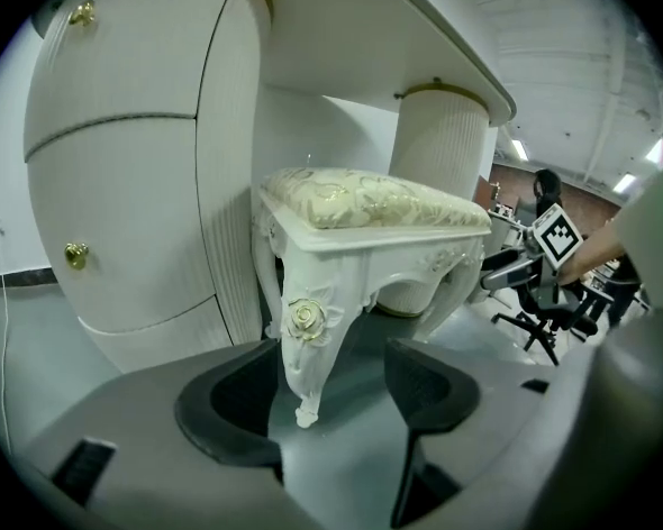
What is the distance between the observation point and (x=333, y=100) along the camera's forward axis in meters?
0.495

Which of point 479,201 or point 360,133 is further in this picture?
point 479,201

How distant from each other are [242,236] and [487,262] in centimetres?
49.9

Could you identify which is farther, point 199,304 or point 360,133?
point 360,133

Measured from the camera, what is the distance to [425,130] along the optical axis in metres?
0.329

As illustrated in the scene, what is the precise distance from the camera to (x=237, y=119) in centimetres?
19.4

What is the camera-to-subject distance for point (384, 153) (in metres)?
0.691

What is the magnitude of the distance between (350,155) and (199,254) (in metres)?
0.690

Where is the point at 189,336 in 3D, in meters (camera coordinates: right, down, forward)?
(-0.214, 0.109, 0.204)

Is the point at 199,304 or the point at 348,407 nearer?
the point at 199,304

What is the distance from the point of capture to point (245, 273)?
1.063 feet

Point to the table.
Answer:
[347, 38]

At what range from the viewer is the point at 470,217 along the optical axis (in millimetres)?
193

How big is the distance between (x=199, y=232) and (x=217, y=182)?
73 millimetres

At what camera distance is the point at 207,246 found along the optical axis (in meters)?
0.204

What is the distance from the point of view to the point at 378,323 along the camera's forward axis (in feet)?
1.830

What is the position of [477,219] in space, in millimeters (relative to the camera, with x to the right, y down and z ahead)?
(222, -68, 204)

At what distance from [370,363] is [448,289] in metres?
0.285
